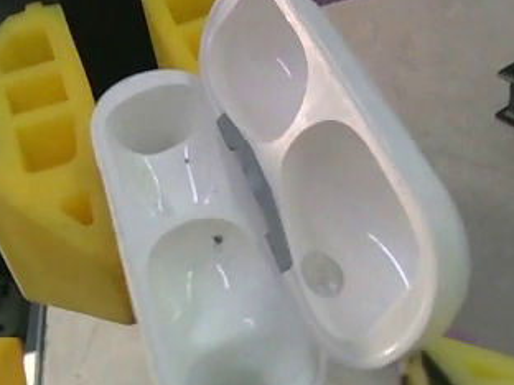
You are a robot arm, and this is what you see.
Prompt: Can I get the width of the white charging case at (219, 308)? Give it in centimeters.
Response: My estimate is 3.9cm.

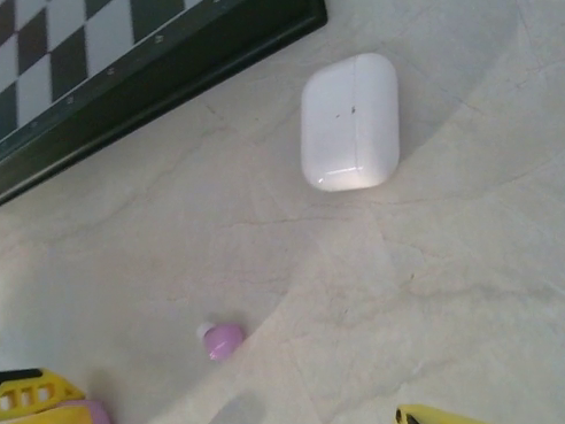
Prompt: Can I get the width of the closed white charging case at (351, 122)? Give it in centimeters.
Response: My estimate is 4.3cm.

